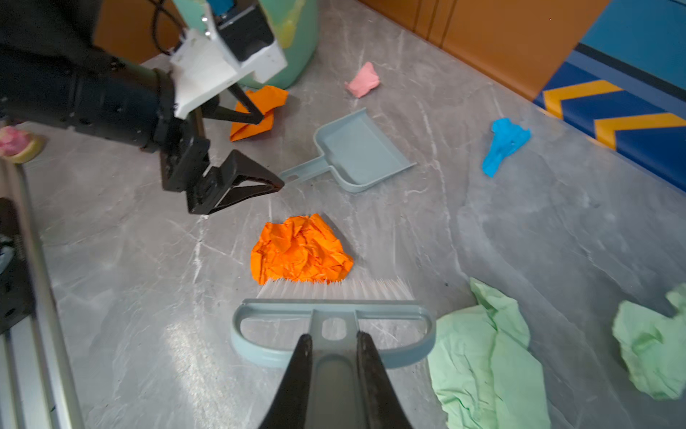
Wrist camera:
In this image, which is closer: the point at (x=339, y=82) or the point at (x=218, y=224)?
the point at (x=218, y=224)

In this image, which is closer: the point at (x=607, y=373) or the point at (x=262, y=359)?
the point at (x=262, y=359)

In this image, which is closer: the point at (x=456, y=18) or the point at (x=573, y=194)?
the point at (x=573, y=194)

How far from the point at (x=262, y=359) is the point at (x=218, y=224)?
27.6 centimeters

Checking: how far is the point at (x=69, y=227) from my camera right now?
33.7 centimeters

